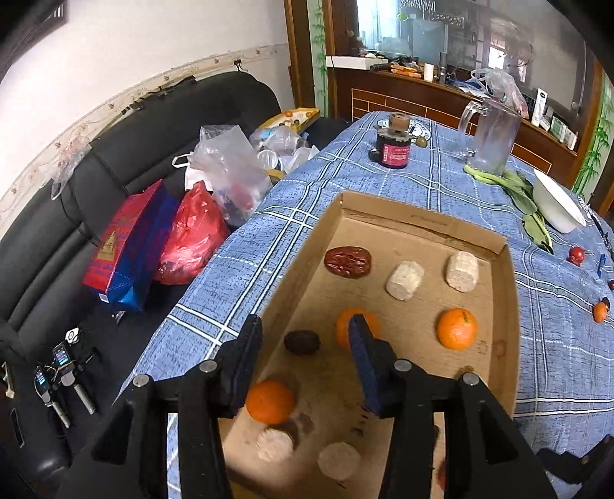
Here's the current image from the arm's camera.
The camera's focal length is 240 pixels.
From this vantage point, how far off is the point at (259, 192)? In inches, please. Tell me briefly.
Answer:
Along the camera's viewing axis, the point at (259, 192) is 26.9 inches out.
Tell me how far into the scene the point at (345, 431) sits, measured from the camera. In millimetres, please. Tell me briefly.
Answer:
In camera coordinates, the point at (345, 431) has a depth of 135 millimetres.
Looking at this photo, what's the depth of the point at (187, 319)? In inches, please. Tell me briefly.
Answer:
The distance from the camera to the point at (187, 319) is 7.7 inches.
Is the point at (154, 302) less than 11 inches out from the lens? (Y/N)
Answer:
N
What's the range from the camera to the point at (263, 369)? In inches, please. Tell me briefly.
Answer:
The point at (263, 369) appears at a camera distance of 6.8 inches.
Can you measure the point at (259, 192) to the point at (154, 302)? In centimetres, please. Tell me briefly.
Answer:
The distance of the point at (259, 192) from the point at (154, 302) is about 46.2 centimetres.
